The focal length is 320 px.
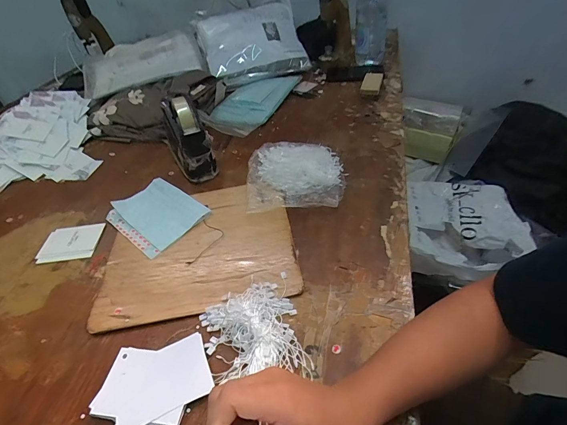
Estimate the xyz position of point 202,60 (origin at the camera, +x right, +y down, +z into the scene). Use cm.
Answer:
(-23.4, -43.7, 91.5)

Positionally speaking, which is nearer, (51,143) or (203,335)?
(203,335)

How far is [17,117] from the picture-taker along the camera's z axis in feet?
2.470

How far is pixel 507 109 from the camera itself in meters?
1.122

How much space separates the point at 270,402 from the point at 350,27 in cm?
103.9

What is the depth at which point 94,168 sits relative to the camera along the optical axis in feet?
2.298

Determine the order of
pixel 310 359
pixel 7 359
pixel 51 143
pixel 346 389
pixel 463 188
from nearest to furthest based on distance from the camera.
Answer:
1. pixel 346 389
2. pixel 310 359
3. pixel 7 359
4. pixel 51 143
5. pixel 463 188

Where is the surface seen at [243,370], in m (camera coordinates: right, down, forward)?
(-0.045, 0.178, 0.359)

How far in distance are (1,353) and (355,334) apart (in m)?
0.449

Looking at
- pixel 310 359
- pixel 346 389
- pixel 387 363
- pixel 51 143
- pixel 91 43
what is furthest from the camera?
pixel 91 43

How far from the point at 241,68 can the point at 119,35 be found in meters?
0.893

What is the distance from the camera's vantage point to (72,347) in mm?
400

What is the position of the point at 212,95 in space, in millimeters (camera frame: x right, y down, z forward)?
(-182, -300, 811)

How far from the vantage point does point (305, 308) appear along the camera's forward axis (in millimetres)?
410

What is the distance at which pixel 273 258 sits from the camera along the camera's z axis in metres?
0.464

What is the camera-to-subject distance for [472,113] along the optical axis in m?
1.180

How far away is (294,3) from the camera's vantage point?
1.041 metres

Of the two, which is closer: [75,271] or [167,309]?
[167,309]

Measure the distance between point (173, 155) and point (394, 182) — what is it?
0.460m

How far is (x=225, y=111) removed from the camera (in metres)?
0.786

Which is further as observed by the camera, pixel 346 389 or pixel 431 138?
pixel 431 138

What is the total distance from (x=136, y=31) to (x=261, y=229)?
1376 mm

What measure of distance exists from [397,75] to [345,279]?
0.673 m
